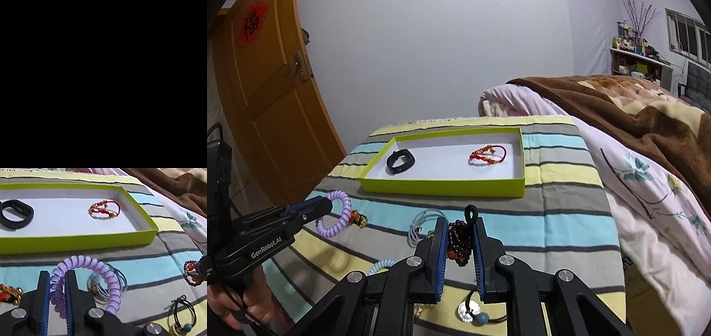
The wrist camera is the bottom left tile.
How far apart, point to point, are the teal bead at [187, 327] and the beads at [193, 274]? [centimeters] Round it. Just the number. 9
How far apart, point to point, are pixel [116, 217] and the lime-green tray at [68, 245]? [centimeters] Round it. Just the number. 14
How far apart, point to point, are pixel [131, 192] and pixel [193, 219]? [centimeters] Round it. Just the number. 24
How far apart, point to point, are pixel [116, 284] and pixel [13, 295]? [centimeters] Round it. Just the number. 12
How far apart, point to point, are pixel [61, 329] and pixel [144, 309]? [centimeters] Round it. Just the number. 11
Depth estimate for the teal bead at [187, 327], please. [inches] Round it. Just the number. 9
